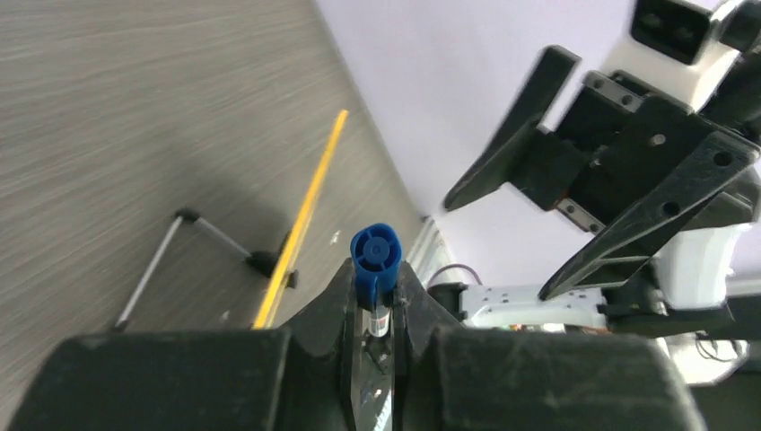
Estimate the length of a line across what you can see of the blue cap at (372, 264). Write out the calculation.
Actual size ≈ 1.3 cm
Opposite edges: (354, 267), (400, 262)
Apparent size = sqrt((400 - 354)^2 + (267 - 262)^2) = 46 px
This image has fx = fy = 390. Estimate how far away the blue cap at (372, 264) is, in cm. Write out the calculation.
Depth = focal length * actual size / apparent size = 390 * 1.3 / 46 = 11.0 cm
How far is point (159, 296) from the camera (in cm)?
37.4
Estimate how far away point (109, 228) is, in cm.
35.0
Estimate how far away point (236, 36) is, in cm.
52.9
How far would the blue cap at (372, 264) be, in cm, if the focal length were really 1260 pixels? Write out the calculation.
Depth = focal length * actual size / apparent size = 1260 * 1.3 / 46 = 35.6 cm
